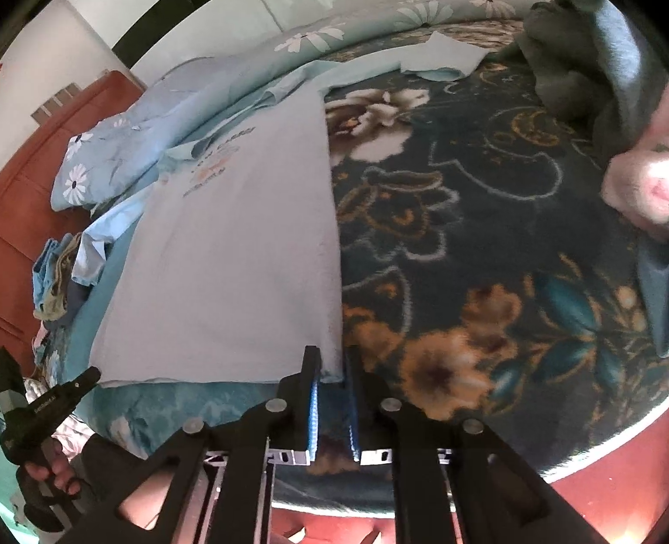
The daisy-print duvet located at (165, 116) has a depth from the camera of 745 millimetres.
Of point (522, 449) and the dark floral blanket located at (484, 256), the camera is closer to point (522, 449).
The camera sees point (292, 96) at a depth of 341 millimetres.
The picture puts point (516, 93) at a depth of 162 millimetres.
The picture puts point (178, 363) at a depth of 171 millimetres.
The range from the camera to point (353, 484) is 96 millimetres.
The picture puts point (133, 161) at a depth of 623 millimetres.
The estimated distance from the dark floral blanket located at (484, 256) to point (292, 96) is 366 millimetres.
